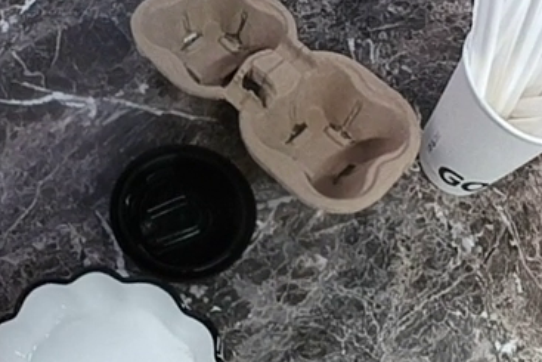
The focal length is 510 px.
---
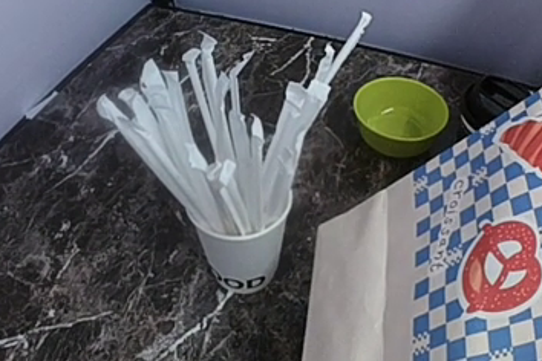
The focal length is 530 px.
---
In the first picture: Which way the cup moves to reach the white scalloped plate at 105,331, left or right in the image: left.
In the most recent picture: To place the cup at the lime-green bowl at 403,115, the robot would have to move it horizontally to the right in the image.
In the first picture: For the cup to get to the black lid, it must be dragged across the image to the left.
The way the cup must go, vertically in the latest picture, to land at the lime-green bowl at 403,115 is up.
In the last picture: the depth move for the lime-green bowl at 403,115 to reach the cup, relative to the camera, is closer
